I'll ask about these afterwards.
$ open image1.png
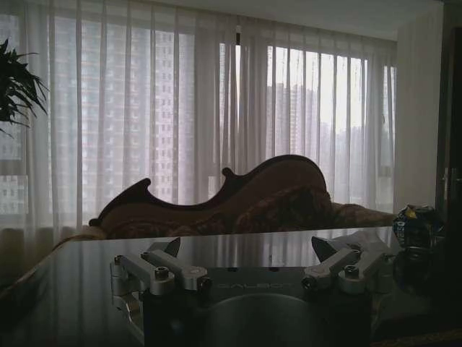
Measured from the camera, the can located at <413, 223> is sixty-three centimetres away.
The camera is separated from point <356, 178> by three hundred three centimetres.
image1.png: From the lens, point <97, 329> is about thirty-one centimetres away.
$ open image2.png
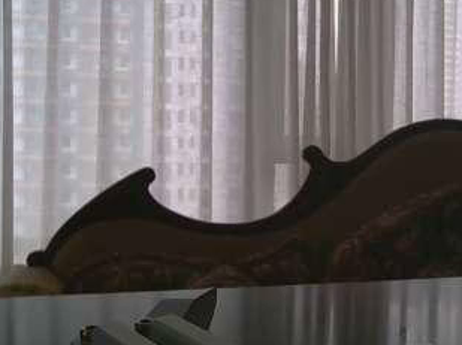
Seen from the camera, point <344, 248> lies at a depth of one hundred seventy-eight centimetres.
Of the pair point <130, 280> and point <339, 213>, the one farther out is point <339, 213>.
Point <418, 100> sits two hundred sixty-seven centimetres from the camera.
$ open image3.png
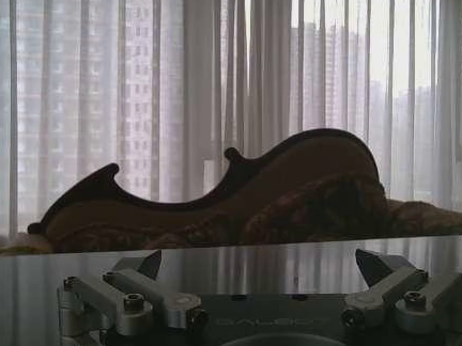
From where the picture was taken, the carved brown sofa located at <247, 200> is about two hundred centimetres away.
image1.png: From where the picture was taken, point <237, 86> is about two hundred sixty-six centimetres away.
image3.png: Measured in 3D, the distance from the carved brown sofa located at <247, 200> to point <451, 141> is one hundred ninety-two centimetres.
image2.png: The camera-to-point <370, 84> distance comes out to two hundred sixty-four centimetres.
